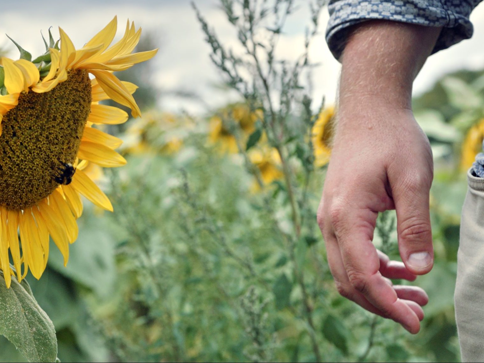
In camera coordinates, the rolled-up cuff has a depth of 0.76 m.
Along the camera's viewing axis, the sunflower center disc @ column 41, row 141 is 0.65 m out.
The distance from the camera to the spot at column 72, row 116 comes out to 0.67 m.
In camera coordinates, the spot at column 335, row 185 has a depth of 0.74 m.
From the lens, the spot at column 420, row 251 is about 0.71 m away.
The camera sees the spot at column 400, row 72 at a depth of 0.76 m.
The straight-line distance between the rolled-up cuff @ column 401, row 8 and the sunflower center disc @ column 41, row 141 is 0.34 m.
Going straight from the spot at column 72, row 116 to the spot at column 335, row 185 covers 0.24 m.
